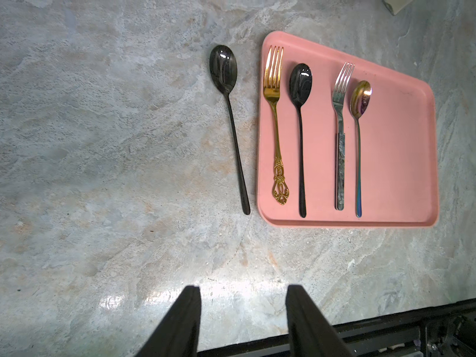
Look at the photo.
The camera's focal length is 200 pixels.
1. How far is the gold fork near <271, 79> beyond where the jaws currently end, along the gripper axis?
Approximately 26.1cm.
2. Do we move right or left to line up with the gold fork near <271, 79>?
My answer: right.
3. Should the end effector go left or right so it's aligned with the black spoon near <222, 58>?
Hmm, left.
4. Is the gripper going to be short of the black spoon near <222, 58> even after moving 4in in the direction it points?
Yes
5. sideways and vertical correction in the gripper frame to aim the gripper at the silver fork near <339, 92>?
The gripper should go 16.1cm to the right and 5.9cm up.
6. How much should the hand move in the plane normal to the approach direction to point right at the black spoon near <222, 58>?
Move 2.9cm to the left and 10.2cm up.
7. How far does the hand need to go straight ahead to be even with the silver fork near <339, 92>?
About 30.1cm along the axis.
